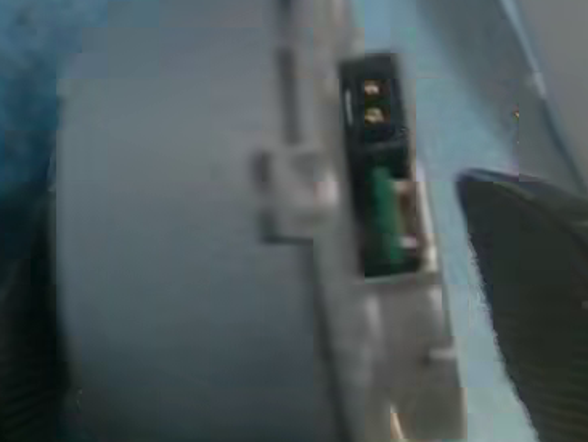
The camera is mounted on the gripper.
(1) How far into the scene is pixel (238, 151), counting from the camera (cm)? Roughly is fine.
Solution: Pixel (238, 151) sits about 6 cm away.
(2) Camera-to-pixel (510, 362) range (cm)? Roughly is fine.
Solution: The camera is 10 cm from pixel (510, 362).
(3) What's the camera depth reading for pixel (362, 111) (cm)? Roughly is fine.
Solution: The camera is 8 cm from pixel (362, 111).
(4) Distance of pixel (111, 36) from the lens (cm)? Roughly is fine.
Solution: That's 8 cm.
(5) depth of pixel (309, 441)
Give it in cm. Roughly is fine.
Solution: The camera is 6 cm from pixel (309, 441).
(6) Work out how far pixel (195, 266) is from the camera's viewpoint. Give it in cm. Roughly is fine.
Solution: 6 cm or so.
